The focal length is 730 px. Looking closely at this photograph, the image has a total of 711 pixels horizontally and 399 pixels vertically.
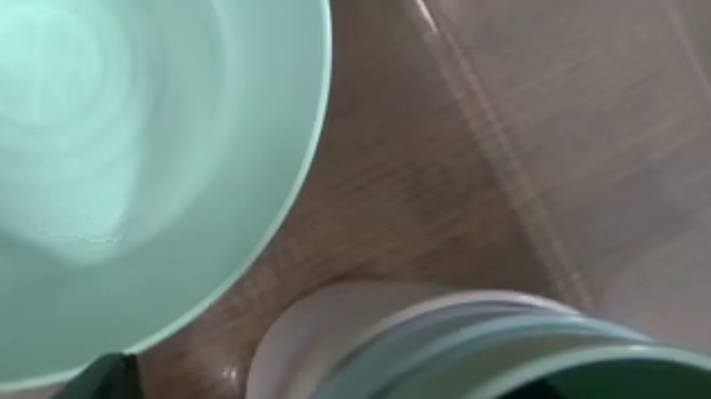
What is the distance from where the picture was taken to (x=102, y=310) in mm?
145

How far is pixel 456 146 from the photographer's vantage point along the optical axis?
0.669 feet

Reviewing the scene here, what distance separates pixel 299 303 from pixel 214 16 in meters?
0.078

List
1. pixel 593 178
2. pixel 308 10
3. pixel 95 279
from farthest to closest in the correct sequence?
1. pixel 593 178
2. pixel 95 279
3. pixel 308 10

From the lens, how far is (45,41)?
166 mm

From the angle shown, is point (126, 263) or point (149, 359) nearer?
point (126, 263)

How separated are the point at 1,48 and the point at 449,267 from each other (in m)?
0.129

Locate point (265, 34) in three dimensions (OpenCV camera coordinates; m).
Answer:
(-0.019, -0.035, 0.152)

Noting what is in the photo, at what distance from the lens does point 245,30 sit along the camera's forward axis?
15.9cm

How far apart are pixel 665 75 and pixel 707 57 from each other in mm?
15

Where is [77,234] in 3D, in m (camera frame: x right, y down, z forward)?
(-0.065, 0.008, 0.168)

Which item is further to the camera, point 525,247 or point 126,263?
point 525,247

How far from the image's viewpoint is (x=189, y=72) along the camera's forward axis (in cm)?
16.9

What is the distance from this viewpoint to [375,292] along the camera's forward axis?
7.56 inches

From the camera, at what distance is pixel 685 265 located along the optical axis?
0.222 meters

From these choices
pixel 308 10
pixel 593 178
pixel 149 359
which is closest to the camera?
pixel 308 10

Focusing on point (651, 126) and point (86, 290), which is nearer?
point (86, 290)

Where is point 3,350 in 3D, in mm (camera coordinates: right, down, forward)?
(-65, 28, 133)

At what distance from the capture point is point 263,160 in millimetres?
151

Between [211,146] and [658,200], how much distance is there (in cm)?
13.2

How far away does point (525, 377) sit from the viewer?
8.6 cm

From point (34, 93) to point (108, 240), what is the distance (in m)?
0.039
